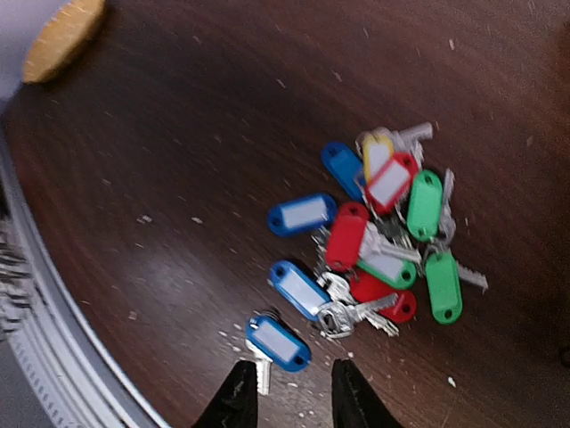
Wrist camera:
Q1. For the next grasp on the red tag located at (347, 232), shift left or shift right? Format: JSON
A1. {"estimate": "right"}

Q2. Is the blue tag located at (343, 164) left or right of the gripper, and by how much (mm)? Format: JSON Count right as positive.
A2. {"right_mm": 37}

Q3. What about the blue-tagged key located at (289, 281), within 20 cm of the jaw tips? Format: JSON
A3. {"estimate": true}

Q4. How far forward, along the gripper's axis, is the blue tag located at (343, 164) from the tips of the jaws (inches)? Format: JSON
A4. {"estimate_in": 5.6}

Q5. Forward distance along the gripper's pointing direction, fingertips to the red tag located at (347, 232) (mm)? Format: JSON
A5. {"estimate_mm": 109}

